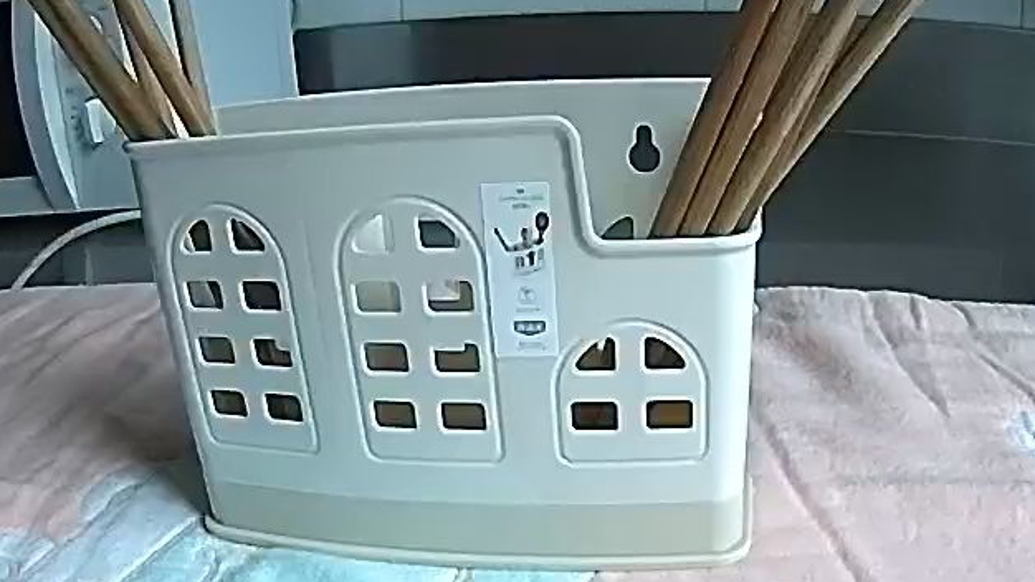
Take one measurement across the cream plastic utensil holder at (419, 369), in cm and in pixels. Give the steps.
Actual size ≈ 15.8 cm
Edges: (442, 87), (457, 563)
Apparent size = sqrt((457 - 442)^2 + (563 - 87)^2) = 476 px
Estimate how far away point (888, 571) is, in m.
0.317
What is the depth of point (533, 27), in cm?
101.1
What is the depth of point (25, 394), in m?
0.473
